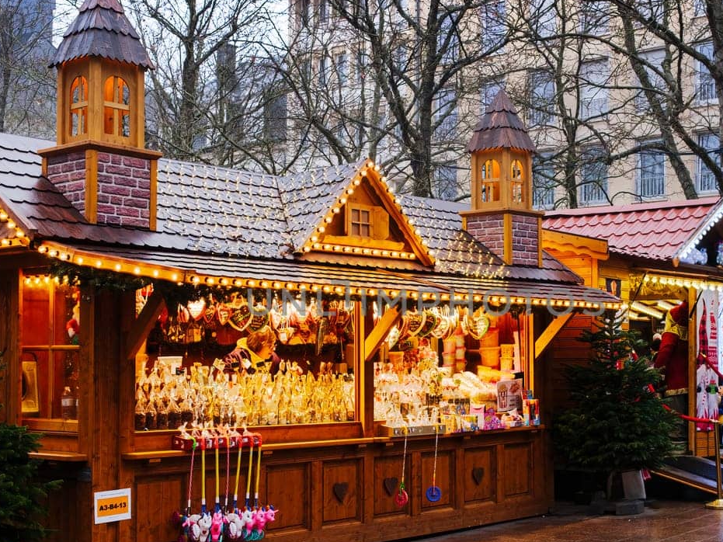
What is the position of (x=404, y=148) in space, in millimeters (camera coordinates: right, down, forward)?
(832, -2369, 22612)

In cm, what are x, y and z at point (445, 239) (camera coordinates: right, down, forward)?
(91, -34, 1261)

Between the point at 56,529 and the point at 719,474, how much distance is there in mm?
7603

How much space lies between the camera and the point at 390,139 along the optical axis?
2844cm

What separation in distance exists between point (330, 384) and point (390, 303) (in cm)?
98

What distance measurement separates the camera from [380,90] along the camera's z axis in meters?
26.0

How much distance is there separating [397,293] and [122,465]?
109 inches

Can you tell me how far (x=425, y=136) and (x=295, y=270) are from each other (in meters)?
10.7

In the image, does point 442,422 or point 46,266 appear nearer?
point 46,266

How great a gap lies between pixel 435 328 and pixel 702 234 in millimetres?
4308

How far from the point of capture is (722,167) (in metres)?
21.4

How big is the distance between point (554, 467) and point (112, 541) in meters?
6.15

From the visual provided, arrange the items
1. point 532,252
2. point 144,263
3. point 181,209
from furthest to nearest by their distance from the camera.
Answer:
point 532,252 → point 181,209 → point 144,263

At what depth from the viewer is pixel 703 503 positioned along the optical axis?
13.1 meters

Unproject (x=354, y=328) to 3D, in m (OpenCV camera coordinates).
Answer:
(-0.06, 0.54, 10.86)

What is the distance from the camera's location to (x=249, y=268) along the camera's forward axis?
926cm

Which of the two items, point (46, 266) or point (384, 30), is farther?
point (384, 30)

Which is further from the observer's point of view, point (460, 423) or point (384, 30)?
point (384, 30)

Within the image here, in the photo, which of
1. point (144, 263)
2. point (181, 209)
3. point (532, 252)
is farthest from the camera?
point (532, 252)

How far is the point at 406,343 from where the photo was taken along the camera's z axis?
1178cm

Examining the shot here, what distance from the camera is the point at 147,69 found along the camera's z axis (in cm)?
932

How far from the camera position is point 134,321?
8886mm

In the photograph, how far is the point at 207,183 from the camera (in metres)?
10.6
